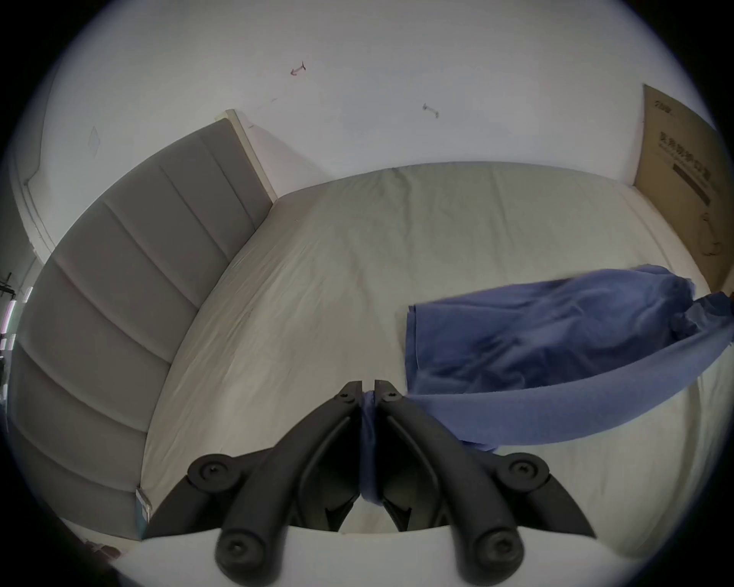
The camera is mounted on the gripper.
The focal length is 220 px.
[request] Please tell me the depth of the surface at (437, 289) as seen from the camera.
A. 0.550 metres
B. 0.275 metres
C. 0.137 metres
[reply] B.
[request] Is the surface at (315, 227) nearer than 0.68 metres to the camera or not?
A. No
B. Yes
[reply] B.
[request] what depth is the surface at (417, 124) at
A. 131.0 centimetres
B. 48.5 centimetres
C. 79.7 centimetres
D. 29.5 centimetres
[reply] B.
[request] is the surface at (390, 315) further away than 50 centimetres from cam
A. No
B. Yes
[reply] A.
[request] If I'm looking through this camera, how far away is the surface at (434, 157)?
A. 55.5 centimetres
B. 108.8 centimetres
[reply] A.
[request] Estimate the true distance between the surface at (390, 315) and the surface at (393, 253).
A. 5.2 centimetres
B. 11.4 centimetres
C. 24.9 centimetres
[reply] B.
